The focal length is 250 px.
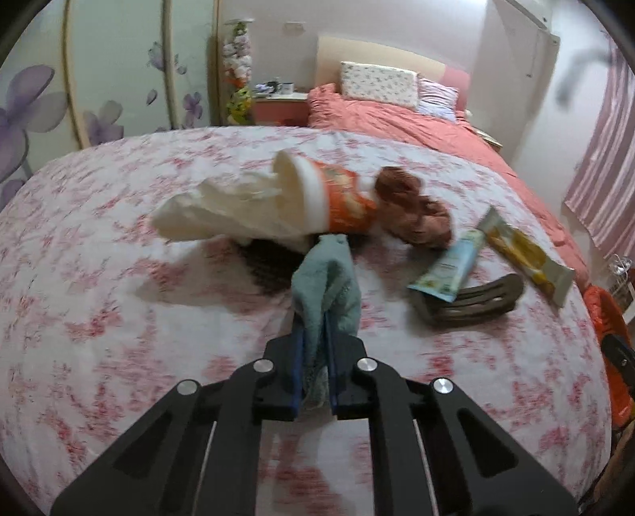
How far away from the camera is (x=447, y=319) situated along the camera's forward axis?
156mm

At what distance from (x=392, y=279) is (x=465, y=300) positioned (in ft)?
0.20

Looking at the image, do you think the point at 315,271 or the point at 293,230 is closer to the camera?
the point at 315,271

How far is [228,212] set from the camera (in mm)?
148

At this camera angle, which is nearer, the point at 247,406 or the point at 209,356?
the point at 247,406

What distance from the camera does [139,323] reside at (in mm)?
133

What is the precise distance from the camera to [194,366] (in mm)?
123

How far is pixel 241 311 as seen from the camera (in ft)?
0.50

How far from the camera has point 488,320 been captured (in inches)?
6.40

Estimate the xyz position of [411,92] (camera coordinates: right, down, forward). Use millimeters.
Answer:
(795, -1391, 1635)

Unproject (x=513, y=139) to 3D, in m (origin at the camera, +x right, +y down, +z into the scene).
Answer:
(2.398, -1.453, 2.049)

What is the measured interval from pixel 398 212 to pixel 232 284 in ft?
0.43

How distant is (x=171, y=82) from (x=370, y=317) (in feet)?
5.45

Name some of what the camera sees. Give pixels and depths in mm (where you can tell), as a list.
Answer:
- light blue cloth [327,283]: 122 mm
- flowery tablecloth [96,310]

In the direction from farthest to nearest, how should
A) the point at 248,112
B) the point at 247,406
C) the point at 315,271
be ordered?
the point at 248,112
the point at 315,271
the point at 247,406

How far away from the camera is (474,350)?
0.14 meters

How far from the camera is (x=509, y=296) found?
5.97 inches

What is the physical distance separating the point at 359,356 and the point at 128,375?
0.460ft
